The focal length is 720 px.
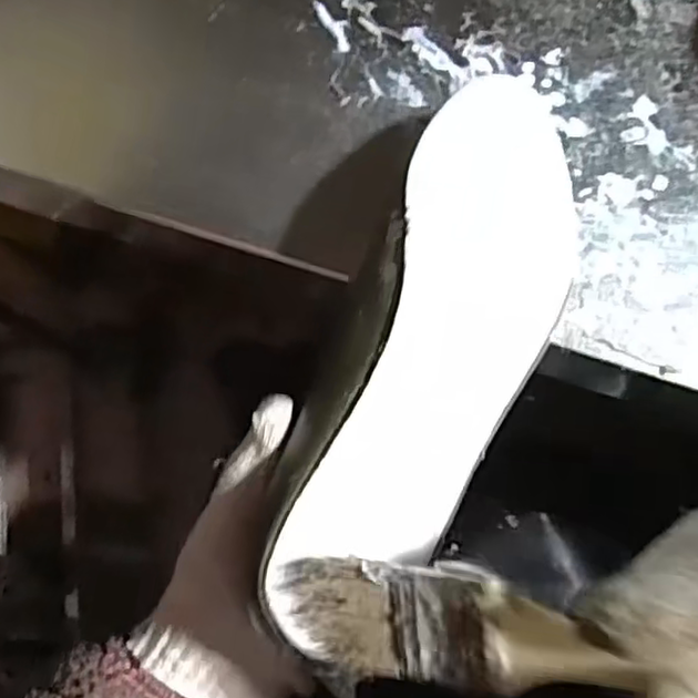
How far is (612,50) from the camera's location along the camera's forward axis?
38.7cm

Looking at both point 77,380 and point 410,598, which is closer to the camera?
point 410,598

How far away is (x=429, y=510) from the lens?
265 mm

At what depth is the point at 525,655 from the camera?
7.73 inches

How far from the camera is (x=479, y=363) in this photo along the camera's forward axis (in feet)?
0.922

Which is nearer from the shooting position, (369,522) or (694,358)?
(369,522)

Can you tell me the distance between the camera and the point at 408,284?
28.1cm

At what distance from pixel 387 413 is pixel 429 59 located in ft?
0.719

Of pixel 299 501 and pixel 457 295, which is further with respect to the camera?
pixel 457 295

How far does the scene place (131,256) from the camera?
1.064m

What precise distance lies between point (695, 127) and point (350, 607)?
30.3cm

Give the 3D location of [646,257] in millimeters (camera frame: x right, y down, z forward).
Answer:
(145, -45, 350)

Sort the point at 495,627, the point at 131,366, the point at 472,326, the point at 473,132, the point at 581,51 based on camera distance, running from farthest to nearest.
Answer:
the point at 131,366 > the point at 581,51 > the point at 473,132 > the point at 472,326 > the point at 495,627

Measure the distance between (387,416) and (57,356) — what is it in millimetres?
941

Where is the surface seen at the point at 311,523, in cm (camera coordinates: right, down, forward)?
(-1.3, 6.2, 25.5)

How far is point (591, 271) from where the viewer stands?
34.9 cm

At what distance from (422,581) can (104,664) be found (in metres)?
0.158

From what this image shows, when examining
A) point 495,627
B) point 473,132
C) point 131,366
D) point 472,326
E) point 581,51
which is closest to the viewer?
point 495,627

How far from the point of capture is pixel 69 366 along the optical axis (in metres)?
1.076

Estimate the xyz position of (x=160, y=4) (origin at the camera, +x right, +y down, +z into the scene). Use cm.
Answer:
(-19.3, -35.1, 73.3)

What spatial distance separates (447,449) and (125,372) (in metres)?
0.863

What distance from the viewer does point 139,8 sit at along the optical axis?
0.723m

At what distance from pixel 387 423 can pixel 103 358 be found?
0.878 metres
